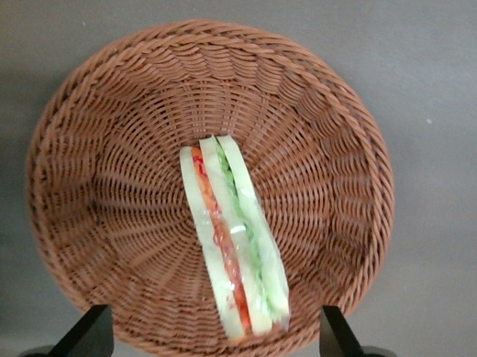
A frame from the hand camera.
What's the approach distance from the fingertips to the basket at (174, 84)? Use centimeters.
15 cm
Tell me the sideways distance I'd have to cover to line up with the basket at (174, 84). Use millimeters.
46 mm left
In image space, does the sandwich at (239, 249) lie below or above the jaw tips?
above
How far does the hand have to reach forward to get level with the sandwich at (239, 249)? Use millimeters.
90 mm
